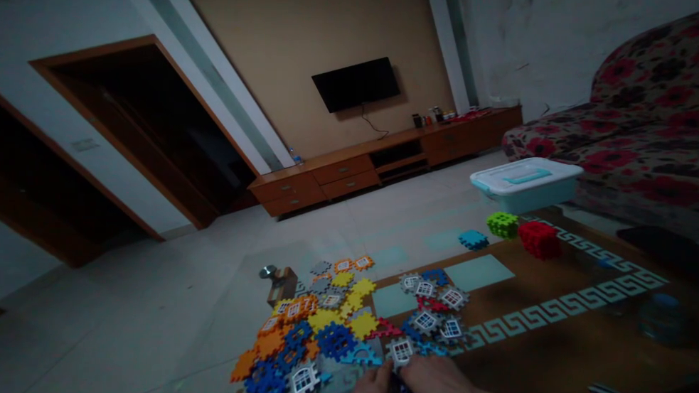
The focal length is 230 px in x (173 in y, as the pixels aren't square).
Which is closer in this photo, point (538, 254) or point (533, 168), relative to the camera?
point (538, 254)

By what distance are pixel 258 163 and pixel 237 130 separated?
439mm

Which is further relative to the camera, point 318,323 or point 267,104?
point 267,104

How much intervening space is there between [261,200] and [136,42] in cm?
170.1

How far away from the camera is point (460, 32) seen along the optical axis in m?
1.77

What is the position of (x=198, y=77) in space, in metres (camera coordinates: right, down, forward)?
(-1.153, -1.213, 1.658)

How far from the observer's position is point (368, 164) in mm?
2015

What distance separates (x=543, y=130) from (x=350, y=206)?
1.53 m

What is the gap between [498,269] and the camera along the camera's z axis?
514 millimetres

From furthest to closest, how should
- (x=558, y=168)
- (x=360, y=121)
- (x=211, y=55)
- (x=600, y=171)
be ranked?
1. (x=360, y=121)
2. (x=211, y=55)
3. (x=600, y=171)
4. (x=558, y=168)

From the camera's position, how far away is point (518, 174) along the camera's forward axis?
63.0 cm

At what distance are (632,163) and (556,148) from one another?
271mm

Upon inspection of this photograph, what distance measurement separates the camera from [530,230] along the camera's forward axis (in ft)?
1.53

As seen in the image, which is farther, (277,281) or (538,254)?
(277,281)

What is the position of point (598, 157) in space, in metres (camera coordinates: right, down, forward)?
(1.027, -0.213, 0.828)

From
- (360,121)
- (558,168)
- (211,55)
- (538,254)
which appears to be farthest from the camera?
(360,121)

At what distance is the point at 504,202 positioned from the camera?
2.013ft

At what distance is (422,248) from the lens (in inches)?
47.38

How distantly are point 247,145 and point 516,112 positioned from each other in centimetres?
268.7

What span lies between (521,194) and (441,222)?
0.76 metres

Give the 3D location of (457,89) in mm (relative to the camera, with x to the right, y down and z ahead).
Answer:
(1069, -1411, 1985)

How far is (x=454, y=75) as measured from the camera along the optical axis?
191.4 cm

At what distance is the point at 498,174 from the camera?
66.5 centimetres
